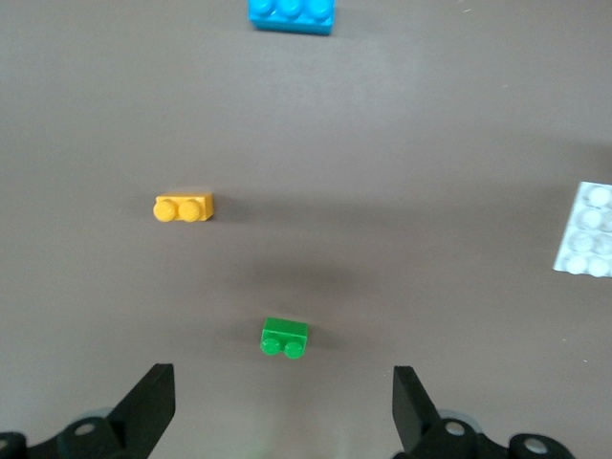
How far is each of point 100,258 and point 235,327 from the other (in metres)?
0.220

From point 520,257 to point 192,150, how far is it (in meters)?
0.480

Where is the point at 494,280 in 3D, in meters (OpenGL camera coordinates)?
(0.270, -0.068, -0.535)

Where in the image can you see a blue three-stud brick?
(292, 13)

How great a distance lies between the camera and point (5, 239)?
1.731ft

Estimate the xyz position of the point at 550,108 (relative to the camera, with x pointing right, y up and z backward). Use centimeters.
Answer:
(30.9, 16.0, -47.1)

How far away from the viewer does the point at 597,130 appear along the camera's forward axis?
1.566 ft

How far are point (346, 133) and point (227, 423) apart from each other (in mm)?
497

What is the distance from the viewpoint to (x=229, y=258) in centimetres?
53.1

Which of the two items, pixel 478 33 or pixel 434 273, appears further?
pixel 434 273

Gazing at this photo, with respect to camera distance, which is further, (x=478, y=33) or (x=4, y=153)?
(x=4, y=153)

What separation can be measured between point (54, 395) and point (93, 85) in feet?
1.613

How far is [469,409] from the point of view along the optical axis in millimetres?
595

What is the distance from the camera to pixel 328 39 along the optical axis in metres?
0.453

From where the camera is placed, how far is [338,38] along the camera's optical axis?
452mm

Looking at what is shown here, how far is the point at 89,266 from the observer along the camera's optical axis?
0.537 m

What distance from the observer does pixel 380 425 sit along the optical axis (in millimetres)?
606

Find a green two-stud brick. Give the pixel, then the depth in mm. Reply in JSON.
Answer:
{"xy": [285, 337], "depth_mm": 520}

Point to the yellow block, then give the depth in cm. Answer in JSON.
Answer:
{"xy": [184, 207], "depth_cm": 45.9}
